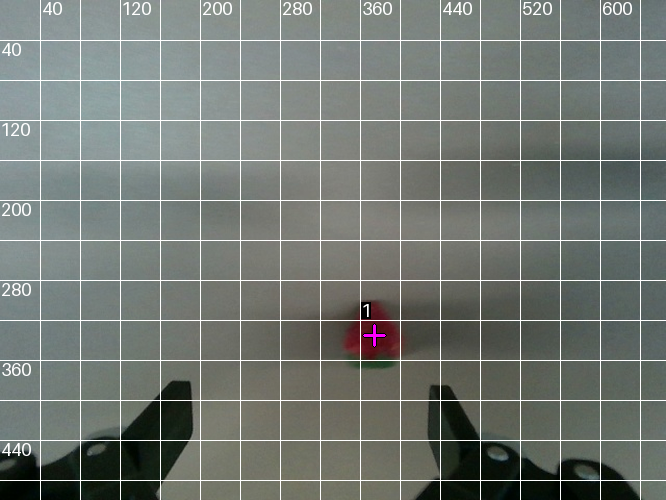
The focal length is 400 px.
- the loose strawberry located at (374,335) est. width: 33 millimeters
